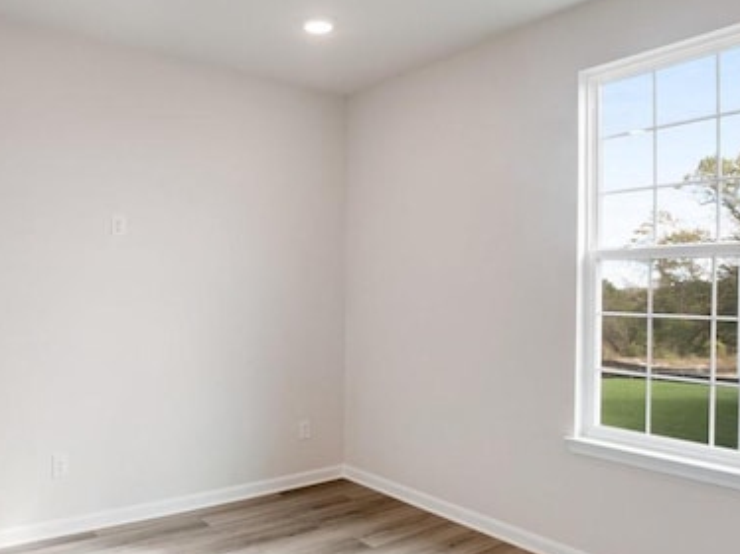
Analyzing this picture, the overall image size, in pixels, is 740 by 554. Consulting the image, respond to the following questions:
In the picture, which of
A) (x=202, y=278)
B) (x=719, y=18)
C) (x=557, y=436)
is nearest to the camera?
(x=719, y=18)

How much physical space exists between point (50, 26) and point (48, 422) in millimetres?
2057

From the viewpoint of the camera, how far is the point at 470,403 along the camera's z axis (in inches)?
143

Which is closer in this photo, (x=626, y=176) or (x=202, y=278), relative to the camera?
(x=626, y=176)

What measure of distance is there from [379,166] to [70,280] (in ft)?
6.74

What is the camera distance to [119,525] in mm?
3408

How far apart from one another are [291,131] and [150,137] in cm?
98

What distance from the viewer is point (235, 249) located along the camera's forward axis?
3976 millimetres

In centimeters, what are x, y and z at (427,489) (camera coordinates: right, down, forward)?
(34, 130, 388)

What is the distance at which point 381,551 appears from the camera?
322 cm

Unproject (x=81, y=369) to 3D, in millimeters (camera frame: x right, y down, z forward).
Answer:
(-1562, 503, 3347)

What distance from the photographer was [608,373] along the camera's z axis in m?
3.13

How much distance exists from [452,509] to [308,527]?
0.84m

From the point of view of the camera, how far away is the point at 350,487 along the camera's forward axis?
4.26 metres

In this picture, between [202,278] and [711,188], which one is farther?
[202,278]

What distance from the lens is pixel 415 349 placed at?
4.00 m

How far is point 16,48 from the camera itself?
319 centimetres

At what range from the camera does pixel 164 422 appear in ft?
12.0

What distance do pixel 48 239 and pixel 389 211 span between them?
2.05 m

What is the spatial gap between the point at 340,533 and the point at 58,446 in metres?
1.58

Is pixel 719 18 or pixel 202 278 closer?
pixel 719 18

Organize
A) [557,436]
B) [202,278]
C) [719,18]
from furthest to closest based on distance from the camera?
[202,278] → [557,436] → [719,18]

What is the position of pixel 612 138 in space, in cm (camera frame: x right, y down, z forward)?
(114, -65, 317)
